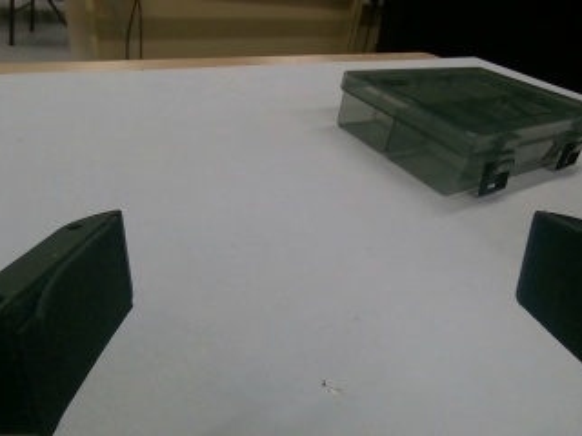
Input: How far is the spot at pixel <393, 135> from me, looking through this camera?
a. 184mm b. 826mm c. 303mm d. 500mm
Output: c
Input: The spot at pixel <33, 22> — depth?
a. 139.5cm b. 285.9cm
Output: b
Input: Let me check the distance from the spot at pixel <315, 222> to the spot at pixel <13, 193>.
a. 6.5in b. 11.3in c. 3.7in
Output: a
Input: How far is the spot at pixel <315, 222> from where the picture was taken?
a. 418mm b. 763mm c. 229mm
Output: c
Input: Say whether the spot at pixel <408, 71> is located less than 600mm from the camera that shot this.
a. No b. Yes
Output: b
